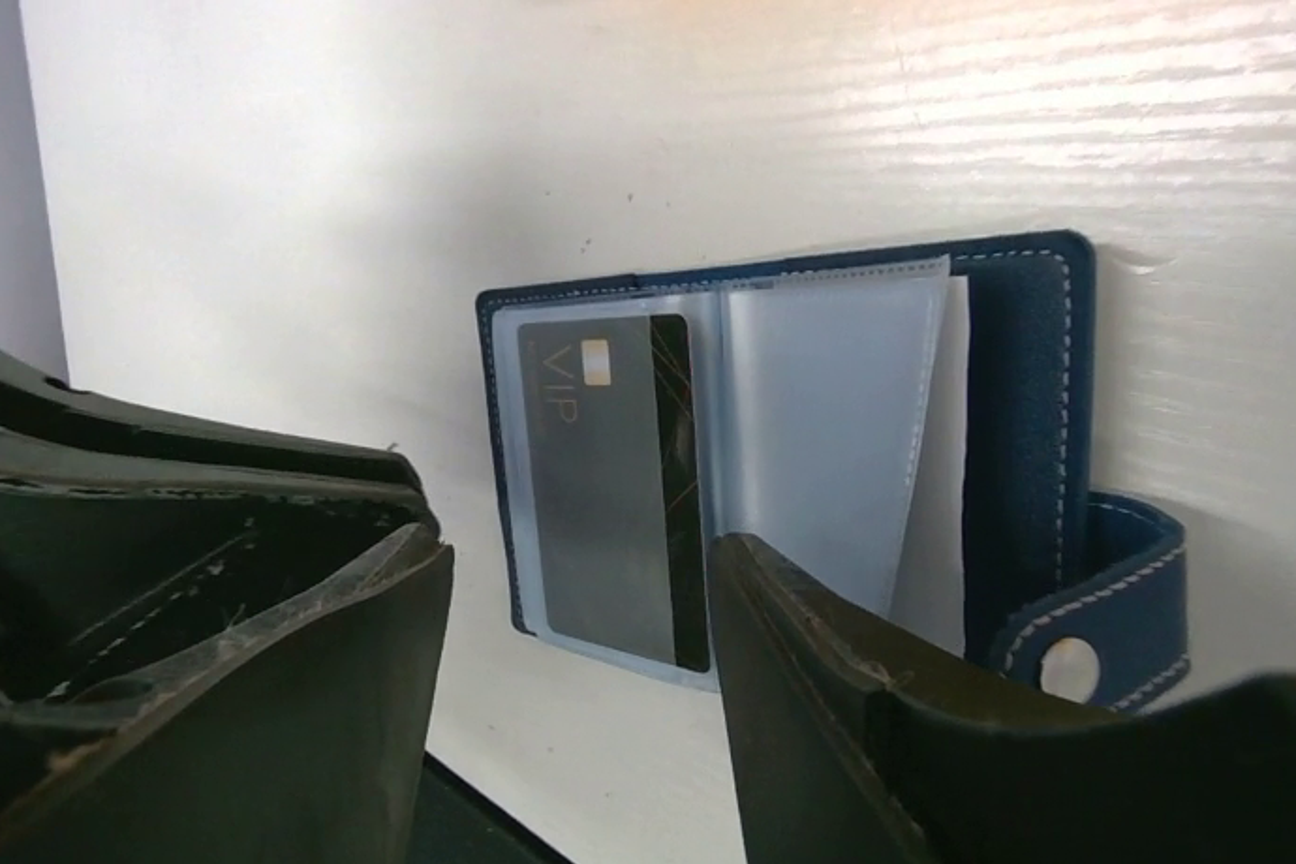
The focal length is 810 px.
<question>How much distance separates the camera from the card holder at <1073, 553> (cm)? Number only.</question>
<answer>13</answer>
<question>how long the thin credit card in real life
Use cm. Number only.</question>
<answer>9</answer>
